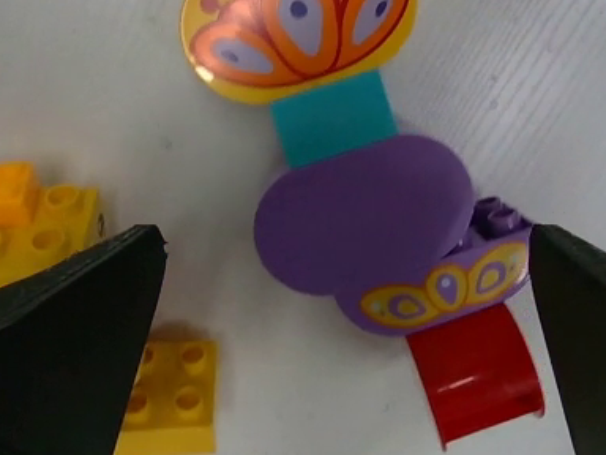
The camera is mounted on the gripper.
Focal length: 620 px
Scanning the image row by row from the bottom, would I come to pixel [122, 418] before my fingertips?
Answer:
yes
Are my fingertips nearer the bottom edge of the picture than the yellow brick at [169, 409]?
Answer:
no
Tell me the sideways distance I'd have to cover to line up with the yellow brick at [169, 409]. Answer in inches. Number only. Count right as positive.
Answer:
-2.2
